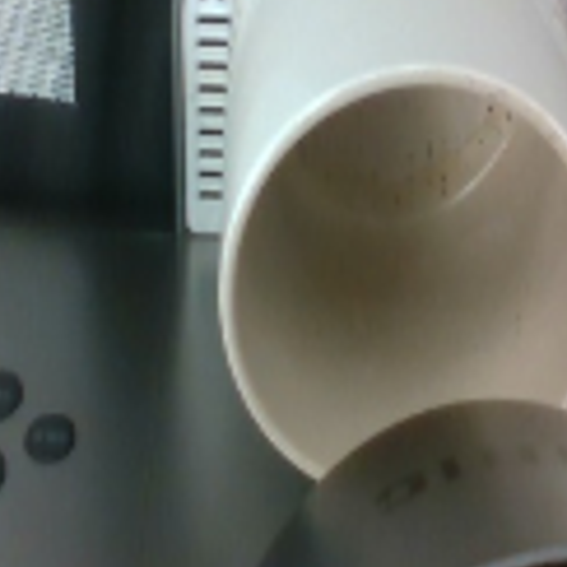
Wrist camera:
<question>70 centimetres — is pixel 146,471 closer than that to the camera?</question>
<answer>yes</answer>
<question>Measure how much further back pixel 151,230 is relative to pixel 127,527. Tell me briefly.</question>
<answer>The range offset of pixel 151,230 beyond pixel 127,527 is 7.7 centimetres.</answer>
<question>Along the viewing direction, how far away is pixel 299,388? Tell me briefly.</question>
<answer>The estimated depth of pixel 299,388 from the camera is 31.7 centimetres.</answer>
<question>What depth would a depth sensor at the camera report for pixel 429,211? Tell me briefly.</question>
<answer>Pixel 429,211 lies at roughly 36.4 centimetres from the camera.</answer>
